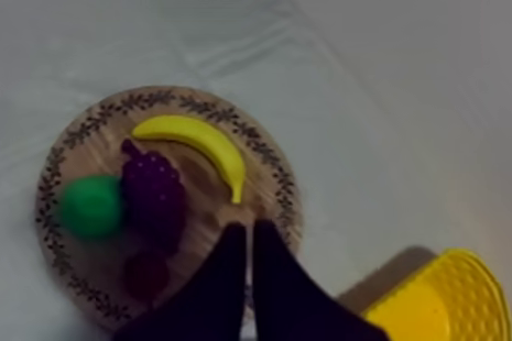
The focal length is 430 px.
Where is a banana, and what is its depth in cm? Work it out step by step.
Pixel: (181, 129)
Edge pixels: (153, 118), (244, 177)
Size in the image = sqrt((244 - 153)^2 + (177 - 118)^2) = 108 px
Actual size: about 12.5 cm
Depth = focal length * actual size / size in the image = 430 * 12.5 / 108 = 49.8 cm
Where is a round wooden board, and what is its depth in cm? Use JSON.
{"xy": [86, 262], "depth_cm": 40.9}
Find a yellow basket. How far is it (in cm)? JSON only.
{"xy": [445, 306], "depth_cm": 51.6}
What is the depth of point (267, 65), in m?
0.586
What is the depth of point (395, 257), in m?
0.530
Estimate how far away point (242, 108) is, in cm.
54.9
